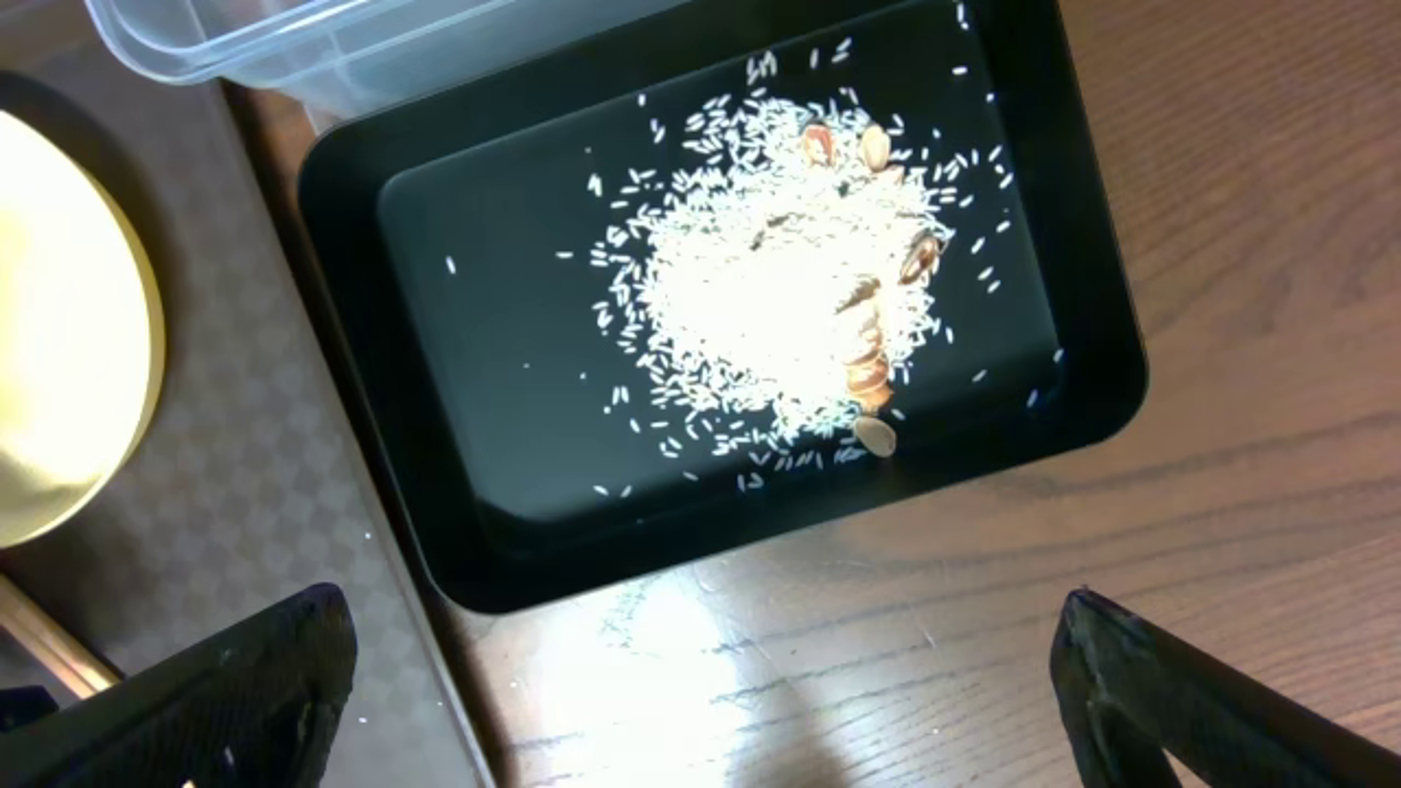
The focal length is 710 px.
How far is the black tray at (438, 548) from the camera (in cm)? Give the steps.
True size ~ 27.7 cm
Edges: (346, 371), (1092, 153)
Size in pixels = sqrt((1092 - 346)**2 + (371 - 153)**2) = 777 px
Distance = focal length * true size / size in pixels = 710 * 27.7 / 777 = 25.3 cm
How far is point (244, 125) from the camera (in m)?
0.29
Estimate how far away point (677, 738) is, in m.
0.32
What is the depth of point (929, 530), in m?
0.30
